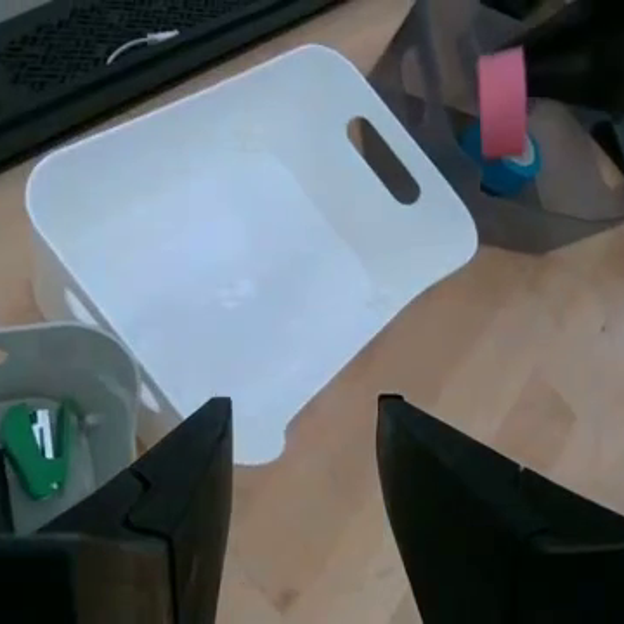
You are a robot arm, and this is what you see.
<question>Scanning sideways across the image, starting from which edge, right or left, would the blue roll turn up later?</question>
<answer>Left.</answer>
<question>Which answer, right or left, is the mistaken side of the gripper where the pink tape sits in the camera view?</question>
<answer>Left.</answer>
<question>Taking the gripper as zero, is the blue roll's sideways error toward the camera's right or left?</question>
<answer>Right.</answer>
<question>Suppose the wrist-camera picture is spun 180 degrees. Of the pink tape or the blue roll, which ends up closer to the image's top?</question>
<answer>The blue roll.</answer>
<question>Would the left arm have the shorter reach to the pink tape, if arms stood at the photo's left and right edges?</question>
<answer>No.</answer>
